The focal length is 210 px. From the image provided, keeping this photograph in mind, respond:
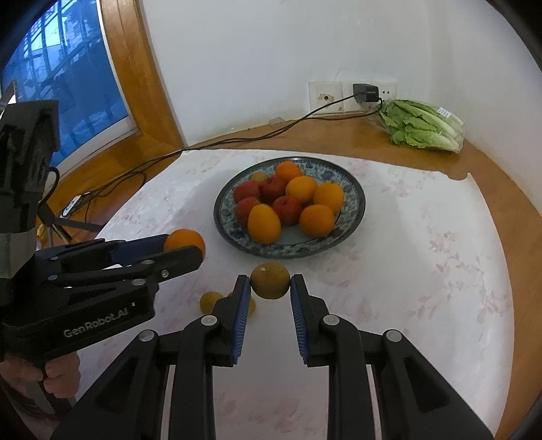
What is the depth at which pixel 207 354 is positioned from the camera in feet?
0.200

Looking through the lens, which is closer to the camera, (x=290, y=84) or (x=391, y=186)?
(x=391, y=186)

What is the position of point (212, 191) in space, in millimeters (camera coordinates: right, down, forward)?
(-85, -53, 299)

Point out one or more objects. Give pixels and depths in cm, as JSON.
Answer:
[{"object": "brown-green round fruit", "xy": [270, 280], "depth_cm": 11.5}]

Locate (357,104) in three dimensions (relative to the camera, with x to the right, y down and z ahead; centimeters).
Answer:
(22.8, -32.1, 44.6)

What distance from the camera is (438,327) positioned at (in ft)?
0.397

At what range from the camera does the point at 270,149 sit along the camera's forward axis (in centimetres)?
37.7

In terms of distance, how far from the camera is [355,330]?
6.8cm

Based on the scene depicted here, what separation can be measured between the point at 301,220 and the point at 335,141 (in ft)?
0.801

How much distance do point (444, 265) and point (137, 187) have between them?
0.527 m

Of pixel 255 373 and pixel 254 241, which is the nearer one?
pixel 255 373

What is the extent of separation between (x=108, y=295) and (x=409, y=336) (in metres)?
0.201

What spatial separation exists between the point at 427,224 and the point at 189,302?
272 millimetres

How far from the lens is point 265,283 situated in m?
0.115

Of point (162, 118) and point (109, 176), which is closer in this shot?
point (162, 118)

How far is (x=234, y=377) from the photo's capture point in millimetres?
132

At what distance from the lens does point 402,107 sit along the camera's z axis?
0.321m

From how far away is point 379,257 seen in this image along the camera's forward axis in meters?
0.183
